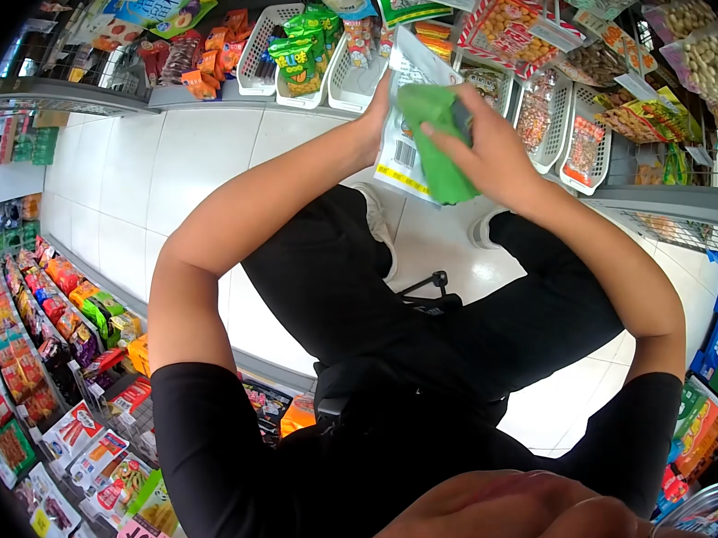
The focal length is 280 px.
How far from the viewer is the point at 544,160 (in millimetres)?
532

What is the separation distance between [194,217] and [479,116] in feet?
0.926

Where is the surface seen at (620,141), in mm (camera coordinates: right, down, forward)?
(736, -375, 472)

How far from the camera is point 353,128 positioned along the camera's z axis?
0.272 metres

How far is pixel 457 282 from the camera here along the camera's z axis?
0.769 metres

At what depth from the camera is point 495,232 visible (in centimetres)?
60.0

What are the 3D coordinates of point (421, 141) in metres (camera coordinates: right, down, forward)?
(0.063, -0.132, 0.263)

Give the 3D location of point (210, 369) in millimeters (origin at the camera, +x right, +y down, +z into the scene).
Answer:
(-121, 80, 194)

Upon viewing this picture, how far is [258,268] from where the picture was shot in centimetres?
35.6

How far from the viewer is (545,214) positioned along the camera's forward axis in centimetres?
21.4

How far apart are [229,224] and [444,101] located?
22.1 centimetres

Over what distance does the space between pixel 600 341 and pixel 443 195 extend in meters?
0.294

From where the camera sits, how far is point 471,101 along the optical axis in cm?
20.5

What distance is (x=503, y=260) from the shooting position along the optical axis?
77.6cm

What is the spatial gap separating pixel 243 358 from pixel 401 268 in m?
0.596

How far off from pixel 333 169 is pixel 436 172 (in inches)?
4.32

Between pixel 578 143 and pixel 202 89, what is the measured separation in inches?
39.54

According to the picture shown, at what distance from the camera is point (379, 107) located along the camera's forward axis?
259mm
